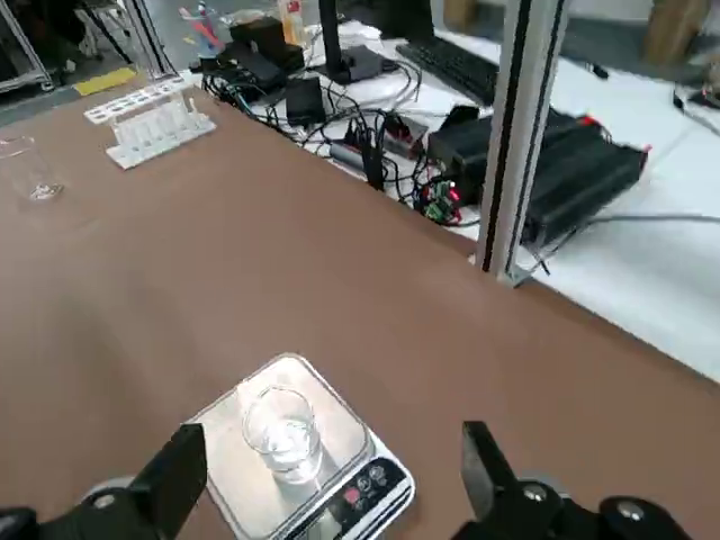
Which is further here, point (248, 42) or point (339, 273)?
point (248, 42)

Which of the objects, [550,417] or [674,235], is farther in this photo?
[674,235]

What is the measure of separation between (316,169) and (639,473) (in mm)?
653

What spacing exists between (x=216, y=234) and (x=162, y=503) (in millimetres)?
629

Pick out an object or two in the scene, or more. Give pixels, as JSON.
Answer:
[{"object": "small beaker", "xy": [280, 432]}]

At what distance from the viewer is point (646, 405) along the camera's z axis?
1.465 ft

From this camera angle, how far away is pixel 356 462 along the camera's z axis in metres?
0.402

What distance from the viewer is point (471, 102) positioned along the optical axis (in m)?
0.976

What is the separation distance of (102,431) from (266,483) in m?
0.217

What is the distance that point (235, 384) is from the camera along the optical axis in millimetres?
503

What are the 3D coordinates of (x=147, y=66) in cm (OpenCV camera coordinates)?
(-58.7, -56.4, 118.7)

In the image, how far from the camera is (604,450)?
418mm

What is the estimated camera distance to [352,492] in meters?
0.388

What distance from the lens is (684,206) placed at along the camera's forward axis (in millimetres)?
663

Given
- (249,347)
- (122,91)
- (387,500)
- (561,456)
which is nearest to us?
(387,500)

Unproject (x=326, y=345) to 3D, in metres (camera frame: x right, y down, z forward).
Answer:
(-0.042, 0.090, 0.530)

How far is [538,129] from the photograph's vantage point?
0.435 m

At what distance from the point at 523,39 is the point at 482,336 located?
0.315 m
